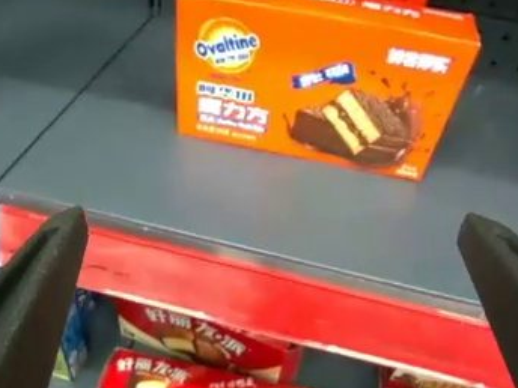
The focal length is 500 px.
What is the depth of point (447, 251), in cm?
30.3
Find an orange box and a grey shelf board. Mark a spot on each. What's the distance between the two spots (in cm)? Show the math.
Orange box: pixel (322, 74), depth ≈ 31.2 cm
Grey shelf board: pixel (356, 227), depth ≈ 31.1 cm
Offset in the image plane ≈ 9.9 cm
Depth offset = 31.2 - 31.1 = 0.1 cm
Total distance = sqrt(offset in the image plane^2 + depth offset^2) = sqrt(9.9^2 + 0.1^2) = 9.9 cm
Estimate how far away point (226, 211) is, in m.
0.310
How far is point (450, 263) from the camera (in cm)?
29.6
